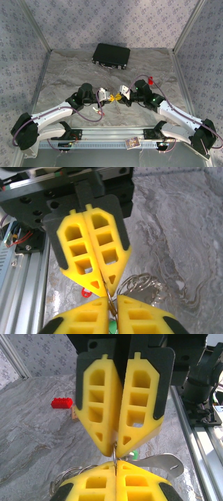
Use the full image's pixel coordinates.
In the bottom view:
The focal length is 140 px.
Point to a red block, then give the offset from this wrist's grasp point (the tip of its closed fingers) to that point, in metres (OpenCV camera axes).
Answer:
(62,403), offset (-0.166, -0.083, 0.350)

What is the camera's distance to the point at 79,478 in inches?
2.69

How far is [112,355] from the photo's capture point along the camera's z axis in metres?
0.09

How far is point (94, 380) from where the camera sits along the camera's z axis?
9.2 cm

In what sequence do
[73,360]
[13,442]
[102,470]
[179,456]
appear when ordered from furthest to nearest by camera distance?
[73,360], [13,442], [179,456], [102,470]

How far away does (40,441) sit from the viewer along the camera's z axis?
0.36m

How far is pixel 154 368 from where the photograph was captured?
3.03 inches

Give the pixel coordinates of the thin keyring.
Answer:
(114, 454)

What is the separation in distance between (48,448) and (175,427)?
0.32 meters

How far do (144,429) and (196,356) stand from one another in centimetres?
6.9

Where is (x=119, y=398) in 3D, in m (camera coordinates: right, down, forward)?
(0.005, -0.014, 0.102)

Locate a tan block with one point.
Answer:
(74,414)

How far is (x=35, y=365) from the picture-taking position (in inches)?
28.43

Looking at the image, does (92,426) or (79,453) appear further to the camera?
(79,453)

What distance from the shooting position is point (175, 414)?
364 millimetres

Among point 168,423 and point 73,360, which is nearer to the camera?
point 168,423

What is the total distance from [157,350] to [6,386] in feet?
2.57

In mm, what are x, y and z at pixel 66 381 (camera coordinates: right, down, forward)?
(-202, -157, 588)

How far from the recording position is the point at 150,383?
0.08 metres

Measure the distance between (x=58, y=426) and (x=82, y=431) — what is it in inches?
3.24
